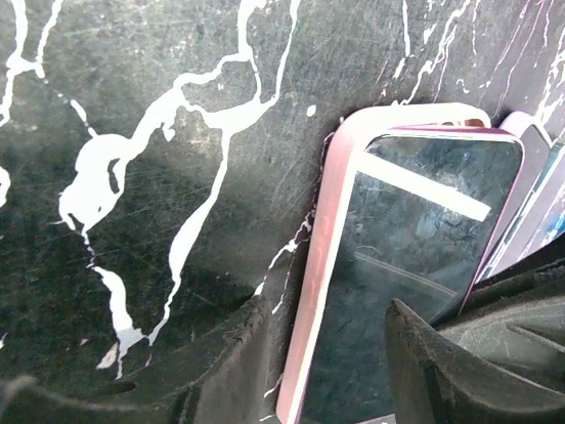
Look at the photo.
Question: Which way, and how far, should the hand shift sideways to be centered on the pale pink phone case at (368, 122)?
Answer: Right: 13 millimetres.

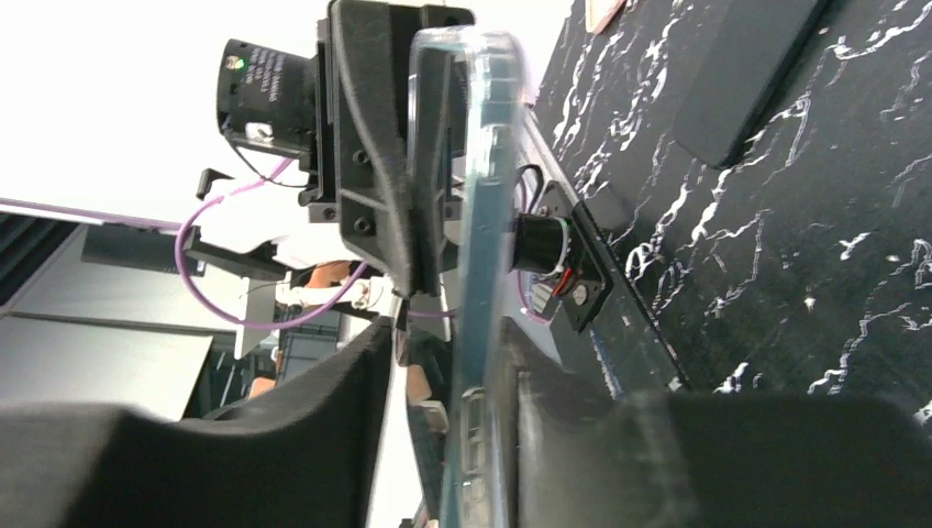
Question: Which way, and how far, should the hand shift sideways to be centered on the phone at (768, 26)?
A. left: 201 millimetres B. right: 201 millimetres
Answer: B

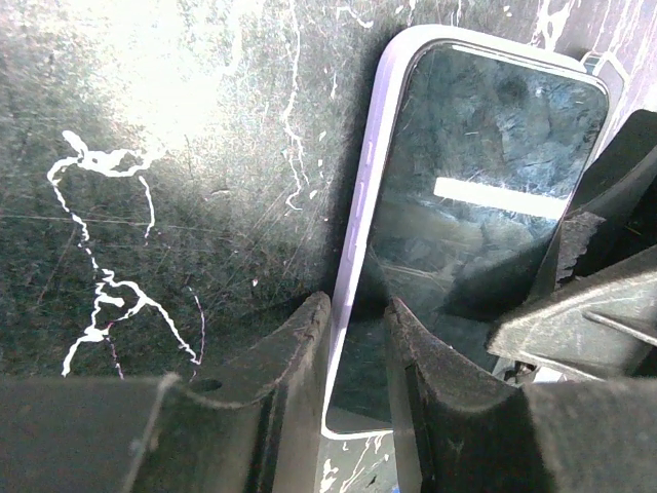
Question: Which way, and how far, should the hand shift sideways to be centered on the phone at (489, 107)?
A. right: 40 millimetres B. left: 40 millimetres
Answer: A

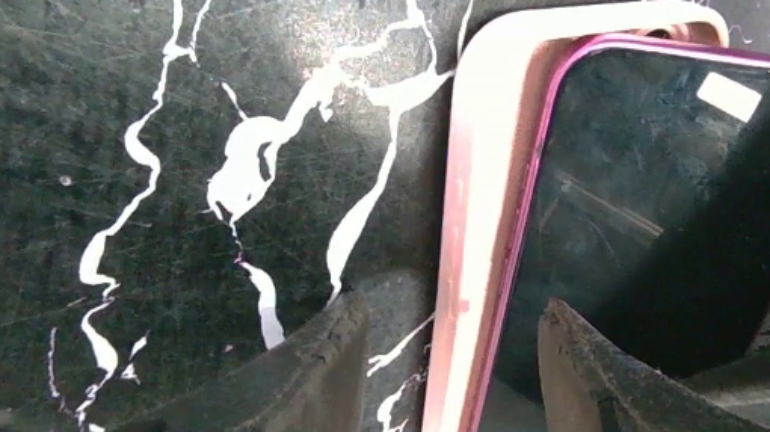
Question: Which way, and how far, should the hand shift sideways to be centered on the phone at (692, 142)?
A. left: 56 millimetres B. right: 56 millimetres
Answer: B

